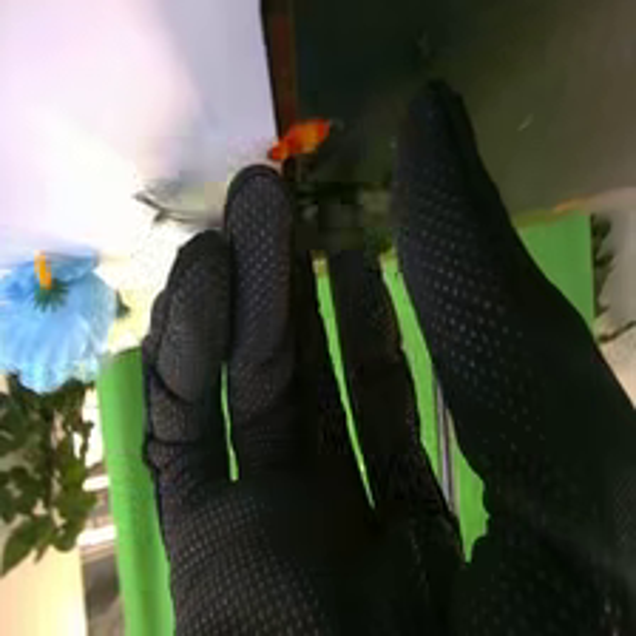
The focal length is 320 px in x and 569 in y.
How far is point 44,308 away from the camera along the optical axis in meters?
0.139

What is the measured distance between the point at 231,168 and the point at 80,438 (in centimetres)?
342.3

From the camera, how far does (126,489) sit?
1262 mm

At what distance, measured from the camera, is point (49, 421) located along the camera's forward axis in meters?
2.622

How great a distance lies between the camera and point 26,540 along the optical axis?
2.509 metres

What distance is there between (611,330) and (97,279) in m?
3.374

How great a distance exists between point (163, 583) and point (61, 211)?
1.420 metres

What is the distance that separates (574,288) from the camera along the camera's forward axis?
4.125 ft

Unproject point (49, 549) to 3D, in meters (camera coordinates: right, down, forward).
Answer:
(-2.421, 1.172, 2.837)

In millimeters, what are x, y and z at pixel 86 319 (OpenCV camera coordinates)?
(-107, 1, 145)

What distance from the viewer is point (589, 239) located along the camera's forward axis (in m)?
1.265

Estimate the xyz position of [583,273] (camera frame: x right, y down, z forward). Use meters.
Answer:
(1.040, -0.093, 1.260)

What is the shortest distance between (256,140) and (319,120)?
0.020m

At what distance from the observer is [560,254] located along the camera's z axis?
1.264 metres

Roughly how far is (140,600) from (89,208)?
146.3cm

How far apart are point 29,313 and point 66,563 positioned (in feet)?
13.104

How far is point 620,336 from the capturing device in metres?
2.510

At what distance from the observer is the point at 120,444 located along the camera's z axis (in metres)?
1.261
